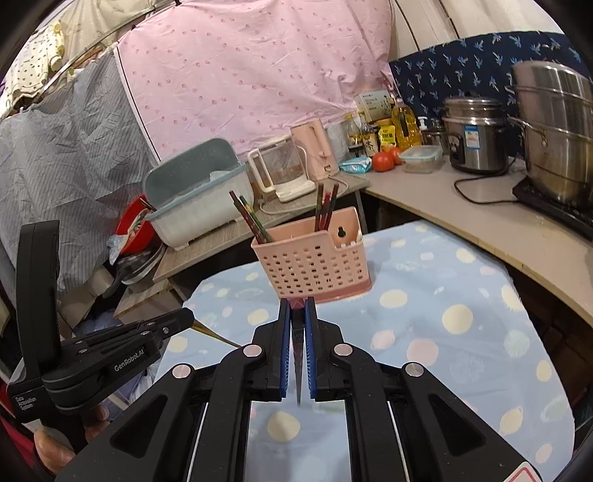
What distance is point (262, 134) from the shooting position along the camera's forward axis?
0.912 metres

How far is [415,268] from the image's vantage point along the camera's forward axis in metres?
0.404

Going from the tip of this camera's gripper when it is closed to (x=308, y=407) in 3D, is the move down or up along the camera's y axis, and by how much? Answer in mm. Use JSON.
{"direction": "down", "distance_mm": 174}

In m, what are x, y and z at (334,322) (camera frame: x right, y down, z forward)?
(0.060, 0.122, 0.372)

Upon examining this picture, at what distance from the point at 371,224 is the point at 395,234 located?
40.1 centimetres

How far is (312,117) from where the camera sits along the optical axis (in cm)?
95.0

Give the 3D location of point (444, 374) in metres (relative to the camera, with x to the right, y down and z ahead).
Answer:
(0.189, 0.162, 0.221)

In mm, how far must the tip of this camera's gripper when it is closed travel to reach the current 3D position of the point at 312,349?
47

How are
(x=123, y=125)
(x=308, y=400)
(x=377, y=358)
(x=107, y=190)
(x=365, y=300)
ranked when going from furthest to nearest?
(x=107, y=190)
(x=123, y=125)
(x=365, y=300)
(x=377, y=358)
(x=308, y=400)

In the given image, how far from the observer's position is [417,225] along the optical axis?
0.531 meters

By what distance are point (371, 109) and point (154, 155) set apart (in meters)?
1.071

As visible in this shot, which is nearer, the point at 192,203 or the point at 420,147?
the point at 192,203

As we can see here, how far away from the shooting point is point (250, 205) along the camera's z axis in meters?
0.793

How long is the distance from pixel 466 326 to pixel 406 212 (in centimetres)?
38.2

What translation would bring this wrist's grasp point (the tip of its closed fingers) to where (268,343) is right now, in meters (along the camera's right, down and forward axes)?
(-0.013, 0.001, -0.043)

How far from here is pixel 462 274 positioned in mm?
341

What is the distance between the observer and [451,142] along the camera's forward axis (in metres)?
0.573

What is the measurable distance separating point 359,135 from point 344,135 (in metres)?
0.078

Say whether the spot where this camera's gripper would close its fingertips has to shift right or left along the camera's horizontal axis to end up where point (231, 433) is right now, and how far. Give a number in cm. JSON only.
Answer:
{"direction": "left", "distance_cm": 1.8}

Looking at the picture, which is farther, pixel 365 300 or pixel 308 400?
pixel 365 300

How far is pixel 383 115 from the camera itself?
101.1cm

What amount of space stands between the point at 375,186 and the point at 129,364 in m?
0.784

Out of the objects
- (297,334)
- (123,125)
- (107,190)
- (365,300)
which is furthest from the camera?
(107,190)

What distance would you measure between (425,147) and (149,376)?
1549 mm

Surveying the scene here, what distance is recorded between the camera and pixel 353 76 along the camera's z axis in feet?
2.974

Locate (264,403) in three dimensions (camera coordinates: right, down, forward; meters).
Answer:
(-0.049, 0.223, 0.276)

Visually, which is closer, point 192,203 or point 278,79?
point 192,203
